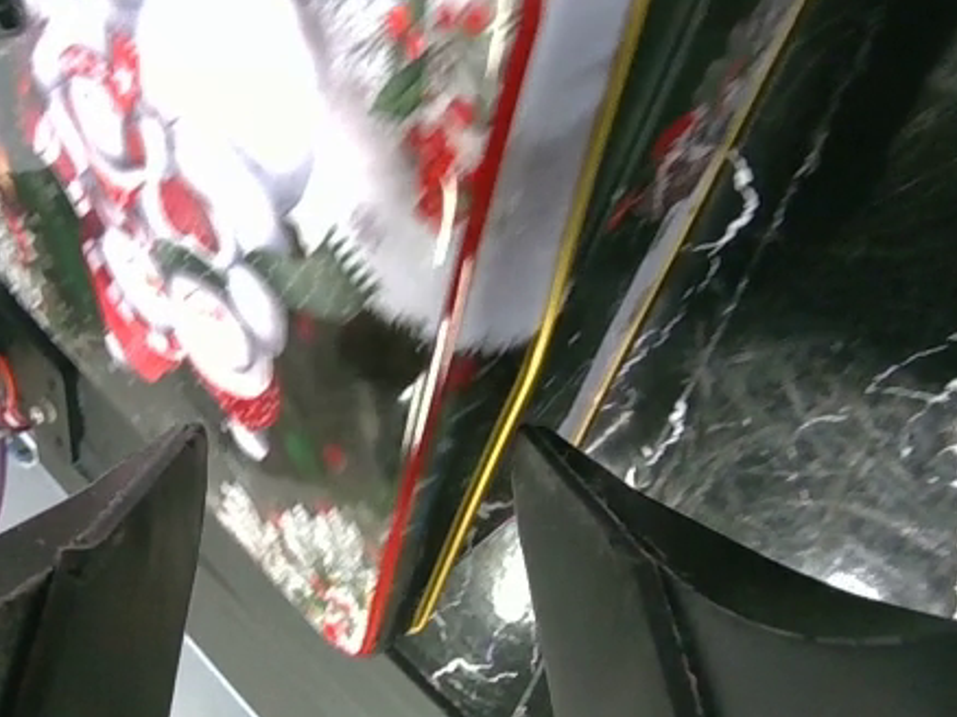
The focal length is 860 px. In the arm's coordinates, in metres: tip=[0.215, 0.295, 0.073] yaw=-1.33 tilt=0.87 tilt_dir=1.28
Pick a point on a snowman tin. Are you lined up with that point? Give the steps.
Snowman tin: at (311, 86)
Spot straight below the gripper: (356, 442)
Gap right in the picture ~ 0.001 m
Gap up in the picture ~ 0.063 m
Picture right, in the arm's axes = (cos(yaw), sin(yaw)) = (cos(-1.33), sin(-1.33)) = (0.238, -0.971)
Picture up, in the arm's axes = (-sin(yaw), cos(yaw)) = (0.971, 0.238)
Move = gap right * picture right + gap up * picture up = 0.001 * (0.238, -0.971) + 0.063 * (0.971, 0.238) = (0.061, 0.014) m
Goal = tip + move = (0.215, 0.295) + (0.061, 0.014) = (0.276, 0.309) m
Length of the move = sqrt(0.061**2 + 0.014**2) = 0.063 m
Lined up (within 0.02 m)? 0.063 >= 0.02, so no
